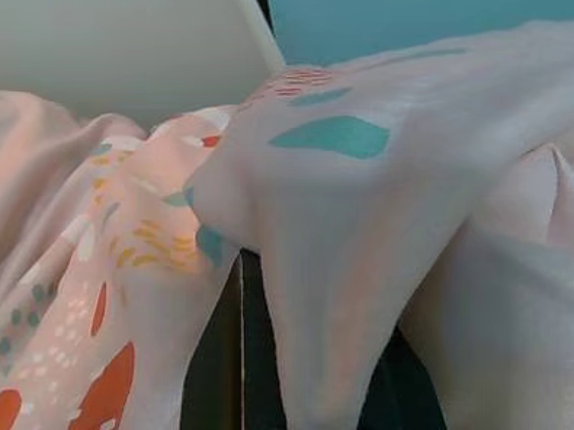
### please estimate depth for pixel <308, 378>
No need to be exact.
about 7 centimetres

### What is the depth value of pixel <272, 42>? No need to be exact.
about 44 centimetres

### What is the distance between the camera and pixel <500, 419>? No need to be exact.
about 8 centimetres

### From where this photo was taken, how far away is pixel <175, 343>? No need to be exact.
about 11 centimetres

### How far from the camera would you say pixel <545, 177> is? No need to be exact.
about 11 centimetres

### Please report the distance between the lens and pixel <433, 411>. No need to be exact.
about 7 centimetres

